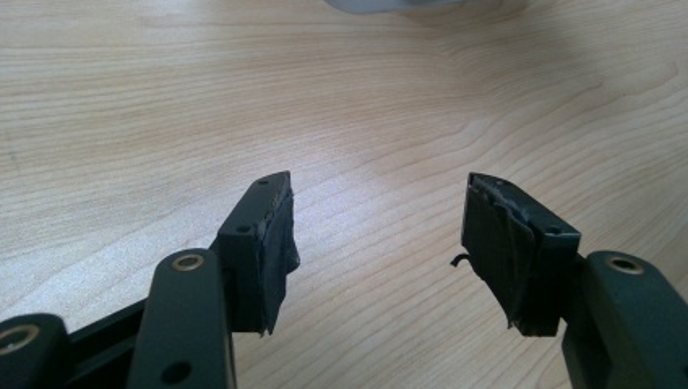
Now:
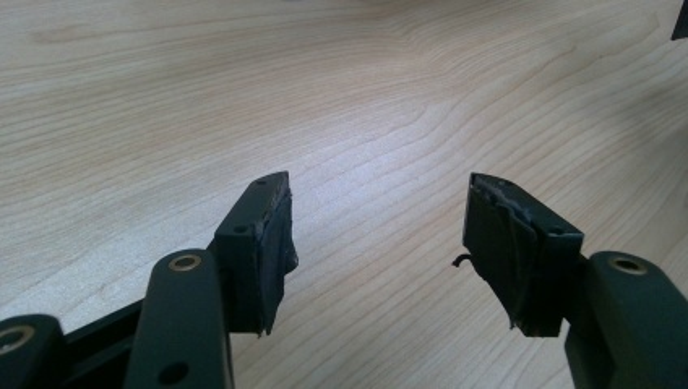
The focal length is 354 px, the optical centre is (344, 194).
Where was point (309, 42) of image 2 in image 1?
[369, 52]
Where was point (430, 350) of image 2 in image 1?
[465, 337]
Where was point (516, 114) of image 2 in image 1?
[547, 137]
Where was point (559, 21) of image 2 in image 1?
[587, 59]
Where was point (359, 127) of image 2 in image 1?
[410, 131]
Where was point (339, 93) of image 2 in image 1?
[394, 99]
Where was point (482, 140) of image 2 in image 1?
[517, 156]
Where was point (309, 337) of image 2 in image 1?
[360, 311]
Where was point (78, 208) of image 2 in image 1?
[169, 171]
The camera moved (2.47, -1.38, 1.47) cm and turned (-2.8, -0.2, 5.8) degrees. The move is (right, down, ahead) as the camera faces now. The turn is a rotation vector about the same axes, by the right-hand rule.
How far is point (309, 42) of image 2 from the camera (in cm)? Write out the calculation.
In image 1: (369, 52)
Lens distortion: small
With the camera's turn undone = (369, 52) rotated by (2.8, 0.2, -5.8) degrees = (355, 30)
Disparity in x = 355 - 309 = 46 px
Pixels from centre = 355 - 344 = 11 px
Depth = (focal length * move right - pixels from centre * move ahead) / disparity = (354 * 2.47 - 11 * 1.47) / 46 = (874.38 - 16.17) / 46 = 858.21 / 46 = 18.7 cm
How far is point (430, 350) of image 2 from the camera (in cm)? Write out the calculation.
In image 1: (465, 337)
Lens distortion: small
With the camera's turn undone = (465, 337) rotated by (2.8, 0.2, -5.8) degrees = (477, 305)
Disparity in x = 477 - 430 = 47 px
Pixels from centre = 477 - 344 = 133 px
Depth = (focal length * move right - pixels from centre * move ahead) / disparity = (354 * 2.47 - 133 * 1.47) / 47 = (874.38 - 195.51) / 47 = 678.87 / 47 = 14.4 cm
